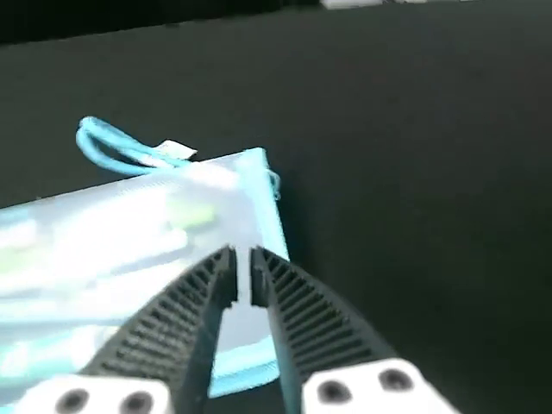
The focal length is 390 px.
- What's the distance between pixel [461, 50] and pixel [463, 216], in inches? Roughly is fine. Format: JSON
- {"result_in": 7}
- which of pixel [164, 95] and pixel [16, 273] does the camera see from farther away
Format: JSON
- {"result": "pixel [164, 95]"}
- Tell me how far into the scene pixel [116, 153] sits, measured from the camera. Give it in inches. Roughly is fine. Format: JSON
- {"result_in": 12}
- What is the depth value of pixel [149, 72], in inches? Roughly is fine. Format: JSON
- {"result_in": 14}
- camera to pixel [461, 50] distance pls
Give it in inches. Roughly is fine. Format: JSON
- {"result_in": 13}
- How far into the scene is pixel [463, 216], counting from the camera, in inches? Roughly is fine. Format: JSON
- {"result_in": 9}
